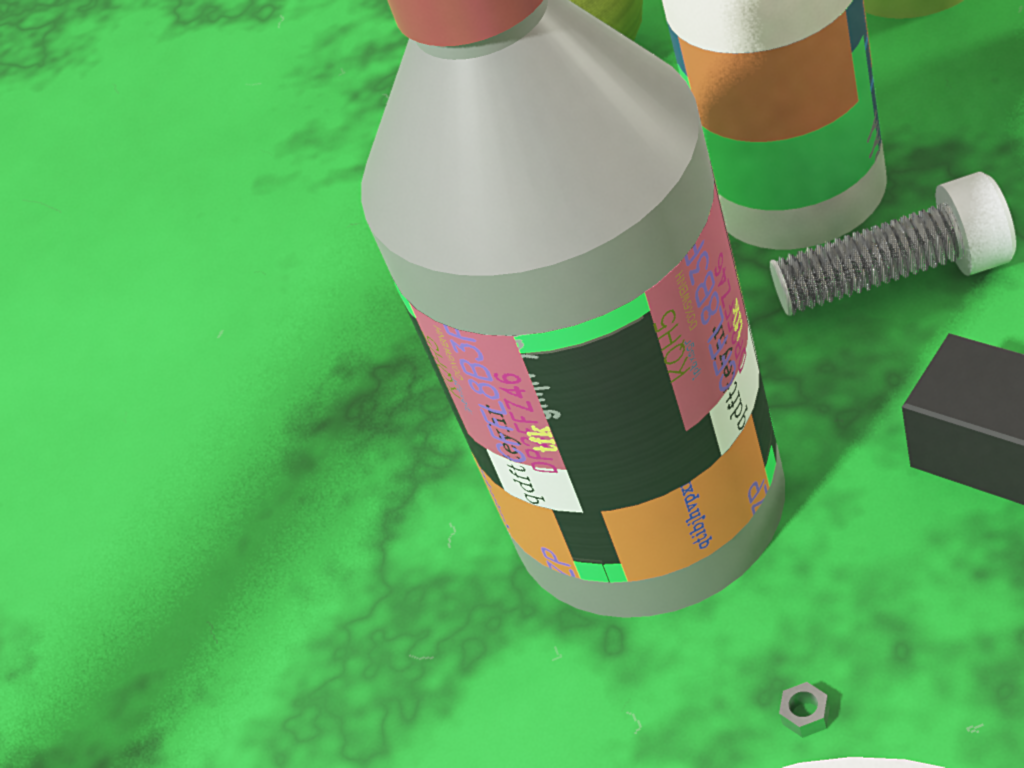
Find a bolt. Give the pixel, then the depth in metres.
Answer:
(904,246), 0.415 metres

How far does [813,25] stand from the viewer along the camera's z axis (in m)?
0.40

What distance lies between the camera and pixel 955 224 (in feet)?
1.35

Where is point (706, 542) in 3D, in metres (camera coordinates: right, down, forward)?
(0.044, 0.036, 0.366)

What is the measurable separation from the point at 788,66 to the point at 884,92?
0.296ft

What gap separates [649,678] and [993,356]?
0.358ft

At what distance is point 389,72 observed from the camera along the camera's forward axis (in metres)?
0.56

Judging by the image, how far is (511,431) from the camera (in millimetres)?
338

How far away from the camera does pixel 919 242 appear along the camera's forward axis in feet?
1.36

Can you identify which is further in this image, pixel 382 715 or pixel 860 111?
pixel 860 111

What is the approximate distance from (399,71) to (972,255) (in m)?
0.17

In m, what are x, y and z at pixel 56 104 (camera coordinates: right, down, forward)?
(-0.170, -0.104, 0.602)

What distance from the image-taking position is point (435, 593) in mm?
403

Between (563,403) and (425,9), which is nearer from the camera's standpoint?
(425,9)

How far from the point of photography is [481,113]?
29.2 cm

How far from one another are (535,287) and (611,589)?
0.10 m

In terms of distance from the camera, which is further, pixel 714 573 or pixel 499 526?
pixel 499 526

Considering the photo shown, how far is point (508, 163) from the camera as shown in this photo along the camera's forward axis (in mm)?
293
